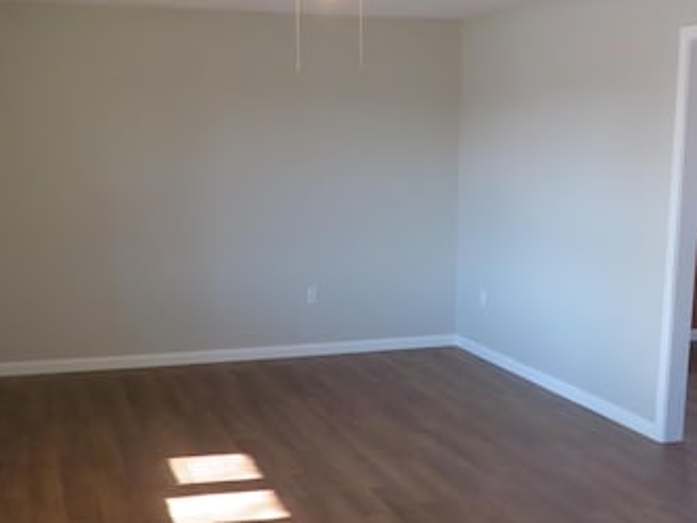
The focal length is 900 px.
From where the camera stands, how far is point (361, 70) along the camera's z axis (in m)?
6.74

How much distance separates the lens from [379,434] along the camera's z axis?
16.3ft

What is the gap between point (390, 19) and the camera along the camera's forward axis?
6.73 metres

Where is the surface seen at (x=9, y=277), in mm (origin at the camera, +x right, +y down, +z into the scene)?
(-2289, 111, 6070)

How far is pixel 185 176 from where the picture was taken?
637cm

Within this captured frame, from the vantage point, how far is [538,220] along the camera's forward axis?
601cm

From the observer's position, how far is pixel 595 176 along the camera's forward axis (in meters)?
5.39

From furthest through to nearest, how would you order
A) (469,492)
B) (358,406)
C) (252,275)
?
1. (252,275)
2. (358,406)
3. (469,492)

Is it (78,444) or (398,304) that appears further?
(398,304)

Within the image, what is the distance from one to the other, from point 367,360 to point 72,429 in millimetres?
2368

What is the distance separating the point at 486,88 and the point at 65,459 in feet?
12.8

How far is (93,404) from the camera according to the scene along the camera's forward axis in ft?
18.1

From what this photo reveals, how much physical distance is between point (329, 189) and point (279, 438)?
2.38m

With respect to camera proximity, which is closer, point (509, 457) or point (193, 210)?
point (509, 457)

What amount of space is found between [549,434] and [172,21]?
368 centimetres

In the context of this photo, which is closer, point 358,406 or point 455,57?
point 358,406

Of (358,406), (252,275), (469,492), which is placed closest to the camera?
(469,492)

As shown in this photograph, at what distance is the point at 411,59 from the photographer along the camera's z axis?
6.83m

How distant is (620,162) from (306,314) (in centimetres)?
264

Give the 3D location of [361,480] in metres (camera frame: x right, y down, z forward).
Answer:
(0.06, 1.06, 4.28)

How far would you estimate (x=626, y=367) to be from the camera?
16.9 feet

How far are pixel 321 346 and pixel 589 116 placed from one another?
8.64 feet

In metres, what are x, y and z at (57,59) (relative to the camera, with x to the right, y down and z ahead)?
(-1.91, -1.32, 6.02)
